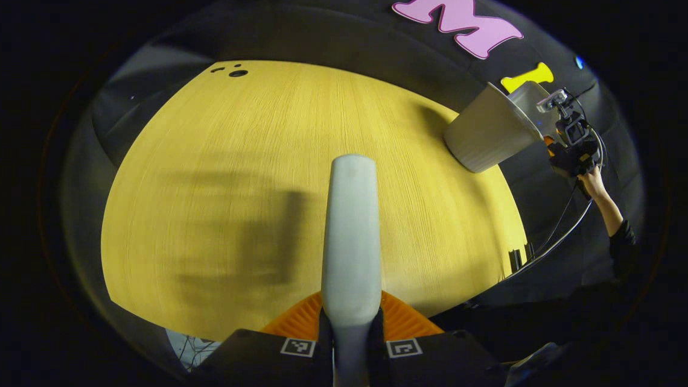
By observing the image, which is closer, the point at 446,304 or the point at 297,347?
the point at 297,347

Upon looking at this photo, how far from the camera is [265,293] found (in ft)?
0.586

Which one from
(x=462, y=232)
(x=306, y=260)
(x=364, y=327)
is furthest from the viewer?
(x=462, y=232)

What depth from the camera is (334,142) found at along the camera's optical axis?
31.7 centimetres

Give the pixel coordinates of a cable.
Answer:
(566,235)

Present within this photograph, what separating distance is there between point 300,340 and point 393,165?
324 millimetres

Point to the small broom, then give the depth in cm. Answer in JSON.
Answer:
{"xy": [351, 238], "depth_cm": 11.7}

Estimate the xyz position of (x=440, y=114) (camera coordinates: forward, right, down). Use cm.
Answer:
(55.6, 33.0, -31.8)

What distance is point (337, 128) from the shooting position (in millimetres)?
339

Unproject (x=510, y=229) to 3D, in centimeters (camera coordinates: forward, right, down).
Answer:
(40.5, 49.6, 11.3)

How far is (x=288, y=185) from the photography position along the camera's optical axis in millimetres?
252

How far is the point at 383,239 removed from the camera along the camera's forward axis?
259mm

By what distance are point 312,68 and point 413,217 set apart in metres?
0.525

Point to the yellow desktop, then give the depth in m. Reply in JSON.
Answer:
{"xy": [216, 165], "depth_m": 0.231}

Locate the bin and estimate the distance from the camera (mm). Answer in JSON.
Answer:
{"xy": [487, 135], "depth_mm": 334}

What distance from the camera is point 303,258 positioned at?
8.40 inches

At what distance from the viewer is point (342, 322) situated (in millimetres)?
89

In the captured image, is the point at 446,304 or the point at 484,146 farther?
the point at 484,146

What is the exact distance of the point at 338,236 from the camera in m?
0.118

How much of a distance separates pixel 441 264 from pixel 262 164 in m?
0.328

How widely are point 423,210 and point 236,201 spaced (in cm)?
28.8
